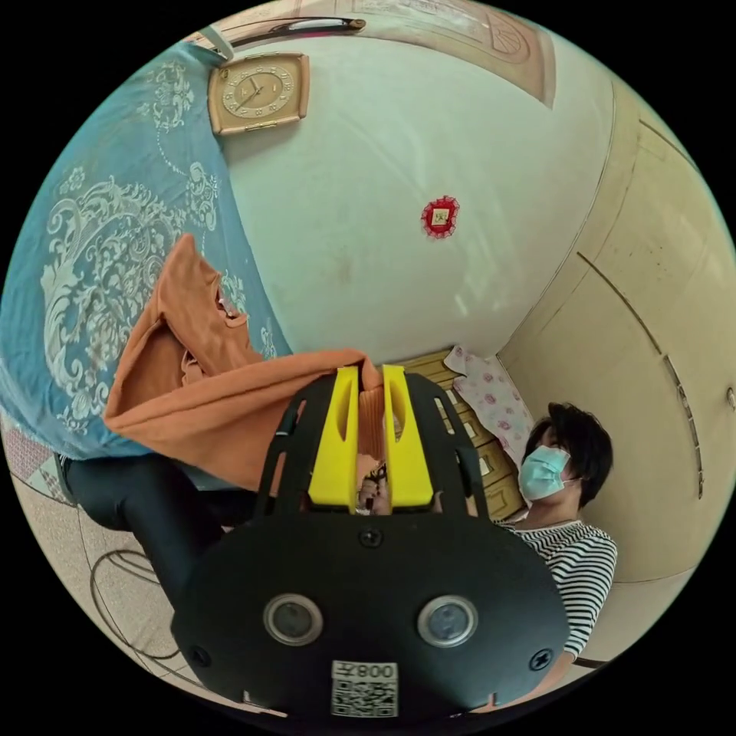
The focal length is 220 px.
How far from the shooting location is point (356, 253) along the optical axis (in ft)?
4.95

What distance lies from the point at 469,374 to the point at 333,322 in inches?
82.71

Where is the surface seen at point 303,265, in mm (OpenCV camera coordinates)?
(-499, -828, 1456)

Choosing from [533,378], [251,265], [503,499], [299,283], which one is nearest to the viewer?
[251,265]

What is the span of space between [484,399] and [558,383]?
143.7cm

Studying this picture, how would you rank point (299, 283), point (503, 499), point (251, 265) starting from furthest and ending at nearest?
point (503, 499), point (299, 283), point (251, 265)

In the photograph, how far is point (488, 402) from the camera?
274.3cm

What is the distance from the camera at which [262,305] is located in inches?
53.70

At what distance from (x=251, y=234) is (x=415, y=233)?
1.22 metres

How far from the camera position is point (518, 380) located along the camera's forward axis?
351.8 centimetres

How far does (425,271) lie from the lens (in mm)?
1852

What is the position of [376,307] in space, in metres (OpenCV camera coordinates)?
(0.057, -0.678, 2.064)

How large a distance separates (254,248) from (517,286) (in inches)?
121.69

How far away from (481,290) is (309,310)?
1991 mm

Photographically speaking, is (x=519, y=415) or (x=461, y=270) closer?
(x=461, y=270)

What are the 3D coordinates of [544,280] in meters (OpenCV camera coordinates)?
(2.656, -1.452, 2.439)

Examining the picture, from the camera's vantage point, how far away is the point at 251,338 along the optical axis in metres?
1.04

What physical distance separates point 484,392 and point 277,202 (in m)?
3.16

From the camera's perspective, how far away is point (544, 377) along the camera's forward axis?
293.2cm

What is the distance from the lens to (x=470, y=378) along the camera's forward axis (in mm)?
2938

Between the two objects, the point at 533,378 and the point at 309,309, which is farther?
the point at 533,378

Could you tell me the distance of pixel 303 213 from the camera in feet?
3.70
